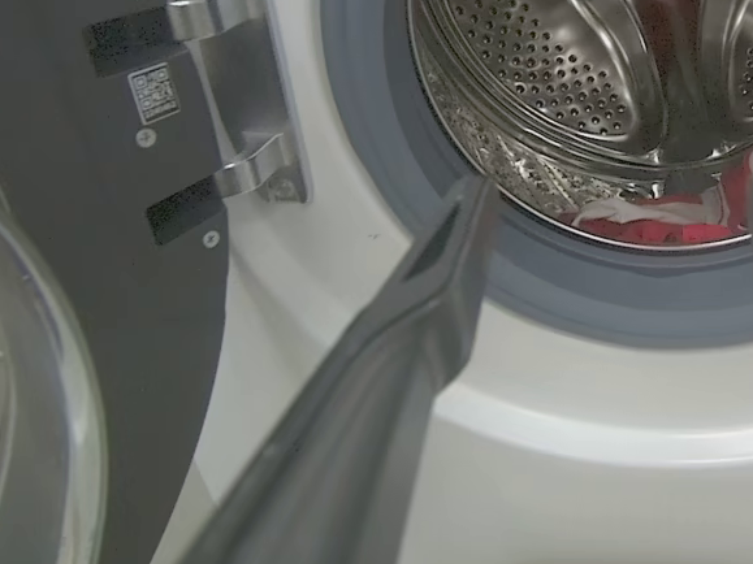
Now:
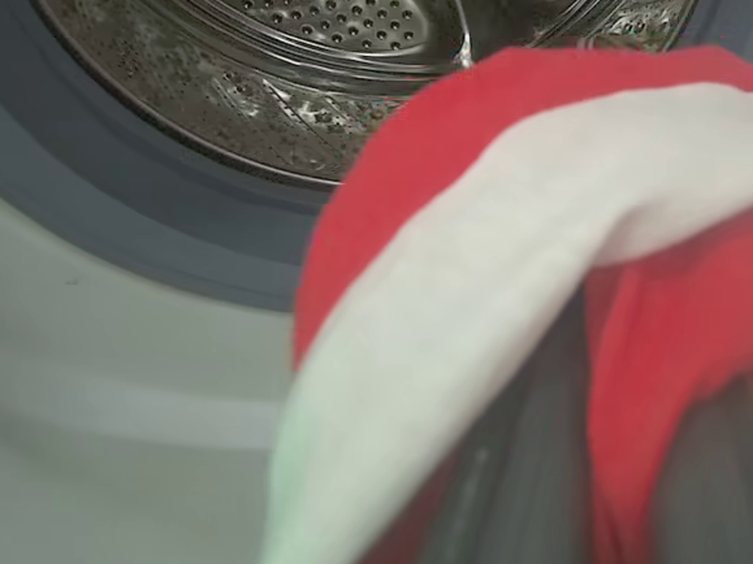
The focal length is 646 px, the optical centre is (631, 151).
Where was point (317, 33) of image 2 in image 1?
[546, 107]
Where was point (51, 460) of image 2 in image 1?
[298, 375]
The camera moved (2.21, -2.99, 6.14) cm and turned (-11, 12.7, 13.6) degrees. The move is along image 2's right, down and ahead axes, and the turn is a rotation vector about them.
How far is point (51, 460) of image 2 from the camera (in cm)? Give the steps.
In image 1: (298, 375)
Lens distortion: too large to triangulate
Estimated depth: about 28.8 cm
